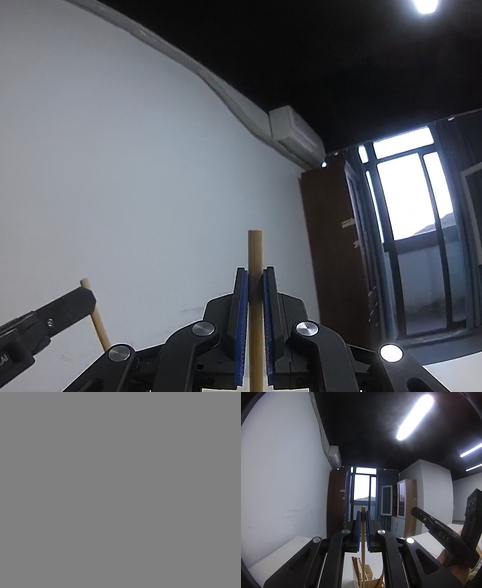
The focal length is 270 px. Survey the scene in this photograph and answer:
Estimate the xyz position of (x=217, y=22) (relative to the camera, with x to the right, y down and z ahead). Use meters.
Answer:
(-0.163, -1.079, 1.426)

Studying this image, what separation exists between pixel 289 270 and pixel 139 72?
157.1 centimetres

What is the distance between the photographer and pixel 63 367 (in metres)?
0.542

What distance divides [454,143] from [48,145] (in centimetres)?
348.5

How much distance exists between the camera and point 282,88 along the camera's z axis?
7.083ft

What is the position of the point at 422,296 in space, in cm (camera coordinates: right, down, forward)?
(210.3, 115.3, 244.6)

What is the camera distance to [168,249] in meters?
1.048

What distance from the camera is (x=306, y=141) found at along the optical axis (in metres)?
2.397

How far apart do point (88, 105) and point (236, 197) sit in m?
0.947

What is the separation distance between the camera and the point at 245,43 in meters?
1.635

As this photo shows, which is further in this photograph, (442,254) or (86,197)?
(442,254)

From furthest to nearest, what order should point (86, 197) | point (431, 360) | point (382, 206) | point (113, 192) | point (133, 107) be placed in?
point (382, 206)
point (431, 360)
point (133, 107)
point (113, 192)
point (86, 197)

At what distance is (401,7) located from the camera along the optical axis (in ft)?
4.140

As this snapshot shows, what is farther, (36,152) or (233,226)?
(233,226)

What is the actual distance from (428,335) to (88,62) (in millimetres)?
3709

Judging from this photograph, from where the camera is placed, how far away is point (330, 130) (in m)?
2.832

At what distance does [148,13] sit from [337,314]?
256.1 centimetres

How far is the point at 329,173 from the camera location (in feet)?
7.456

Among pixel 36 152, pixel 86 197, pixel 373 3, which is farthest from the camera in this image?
pixel 373 3

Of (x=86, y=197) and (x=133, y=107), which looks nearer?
(x=86, y=197)

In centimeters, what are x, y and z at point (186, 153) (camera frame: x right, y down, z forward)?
(-26.9, -20.7, 130.1)

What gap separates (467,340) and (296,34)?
3150 millimetres

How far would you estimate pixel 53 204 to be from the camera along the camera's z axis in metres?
0.696
